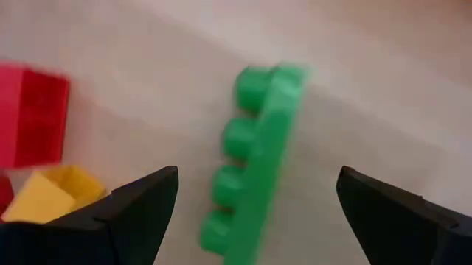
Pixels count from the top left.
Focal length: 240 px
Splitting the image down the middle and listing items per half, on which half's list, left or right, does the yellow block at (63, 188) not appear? Right.
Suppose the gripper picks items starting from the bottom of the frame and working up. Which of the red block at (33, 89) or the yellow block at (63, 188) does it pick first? The yellow block.
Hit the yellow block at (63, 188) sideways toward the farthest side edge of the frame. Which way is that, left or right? Right.
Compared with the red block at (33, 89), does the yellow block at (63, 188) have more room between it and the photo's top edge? Yes.
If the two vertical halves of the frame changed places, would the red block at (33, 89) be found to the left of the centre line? No.
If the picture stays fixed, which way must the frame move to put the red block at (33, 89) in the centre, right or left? Left.
